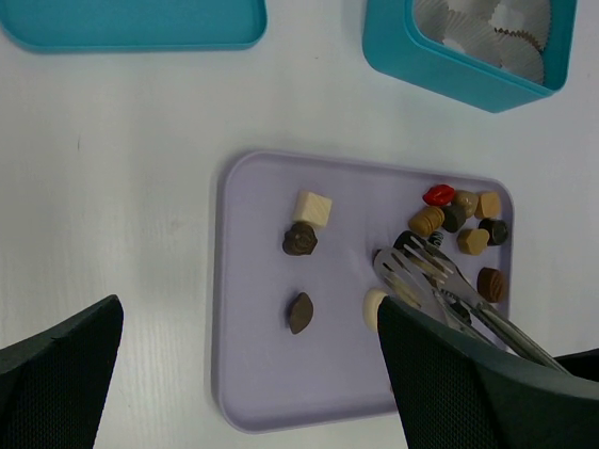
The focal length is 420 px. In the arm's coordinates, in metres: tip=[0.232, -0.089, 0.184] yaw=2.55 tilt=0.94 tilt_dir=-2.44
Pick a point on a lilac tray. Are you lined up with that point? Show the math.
Lilac tray: pixel (277, 379)
Spot straight below the gripper: (169, 285)
Error right in the picture ≈ 0.088 m
Error up in the picture ≈ -0.078 m
Picture right, in the arm's axes = (cos(yaw), sin(yaw)) = (cos(2.55), sin(2.55)) = (-0.830, 0.558)
Picture up, in the arm's axes = (-sin(yaw), cos(yaw)) = (-0.558, -0.830)
Move = error right · picture right + error up · picture up = 0.088 · (-0.830, 0.558) + (-0.078) · (-0.558, -0.830) = (-0.030, 0.114) m
Target = tip + move = (0.232, -0.089) + (-0.030, 0.114) = (0.202, 0.025) m
Distance to move = √((-0.030)² + 0.114²) = 0.118 m
Lined up (within 0.02 m)? 0.118 ≥ 0.02, so no
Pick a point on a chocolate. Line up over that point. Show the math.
Chocolate: pixel (298, 239)
Spot straight below the gripper: (169, 285)
Error right in the picture ≈ 0.096 m
Error up in the picture ≈ 0.034 m
Picture right, in the arm's axes = (cos(yaw), sin(yaw)) = (cos(2.55), sin(2.55)) = (-0.830, 0.558)
Picture up, in the arm's axes = (-sin(yaw), cos(yaw)) = (-0.558, -0.830)
Move = error right · picture right + error up · picture up = 0.096 · (-0.830, 0.558) + 0.034 · (-0.558, -0.830) = (-0.099, 0.025) m
Target = tip + move = (0.232, -0.089) + (-0.099, 0.025) = (0.133, -0.064) m
Distance to move = √((-0.099)² + 0.025²) = 0.102 m
Lined up to begin with (within 0.02 m)? 0.102 ≥ 0.02, so no
